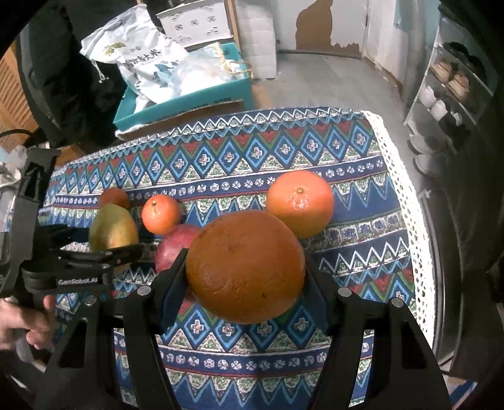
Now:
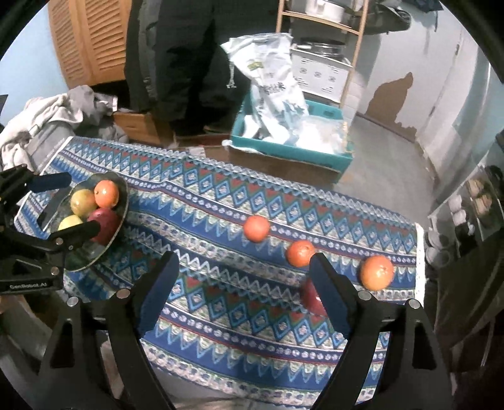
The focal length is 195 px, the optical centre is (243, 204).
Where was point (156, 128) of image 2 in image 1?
[85, 152]
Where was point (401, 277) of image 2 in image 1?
[365, 197]
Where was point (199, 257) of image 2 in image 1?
hidden
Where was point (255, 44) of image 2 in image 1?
[108, 32]
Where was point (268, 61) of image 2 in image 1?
[131, 38]
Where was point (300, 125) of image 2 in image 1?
[176, 75]
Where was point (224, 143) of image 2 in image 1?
[116, 133]
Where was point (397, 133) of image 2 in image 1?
[340, 55]
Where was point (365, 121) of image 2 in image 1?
[298, 55]
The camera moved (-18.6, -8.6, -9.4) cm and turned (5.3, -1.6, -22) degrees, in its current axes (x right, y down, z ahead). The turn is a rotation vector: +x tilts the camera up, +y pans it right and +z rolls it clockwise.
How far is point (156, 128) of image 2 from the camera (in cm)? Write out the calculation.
Same point in image 1: (85, 152)
Lens distortion: too large to triangulate
Estimated depth ≈ 82.8 cm
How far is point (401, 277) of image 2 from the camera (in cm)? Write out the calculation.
Same point in image 1: (365, 197)
Lens distortion: too large to triangulate
Estimated depth ≈ 27.6 cm
